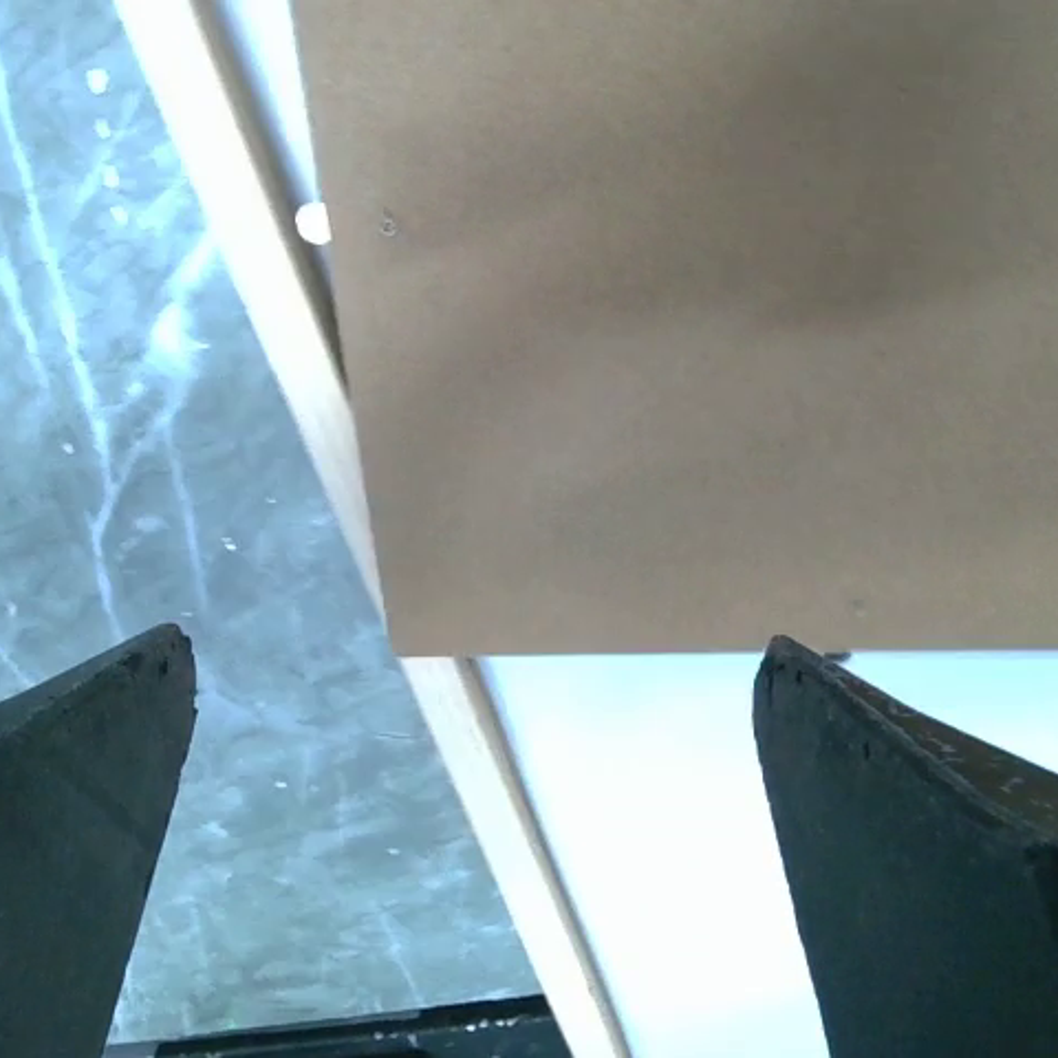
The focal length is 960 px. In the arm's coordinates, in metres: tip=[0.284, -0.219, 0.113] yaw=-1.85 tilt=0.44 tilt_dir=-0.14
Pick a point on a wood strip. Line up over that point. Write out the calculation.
Wood strip: at (181, 45)
Where the gripper would land: (515, 437)
Error right in the picture ≈ -0.067 m
Error up in the picture ≈ 0.086 m
Picture right, in the arm's axes = (cos(yaw), sin(yaw)) = (cos(-1.85), sin(-1.85)) = (-0.276, -0.961)
Picture up, in the arm's axes = (-sin(yaw), cos(yaw)) = (0.961, -0.276)
Move = error right · picture right + error up · picture up = -0.067 · (-0.276, -0.961) + 0.086 · (0.961, -0.276) = (0.101, 0.041) m
New position = tip + move = (0.284, -0.219) + (0.101, 0.041) = (0.385, -0.178) m
Distance to move = √(0.101² + 0.041²) = 0.109 m
Lined up to begin with (within 0.02 m)? 0.109 ≥ 0.02, so no
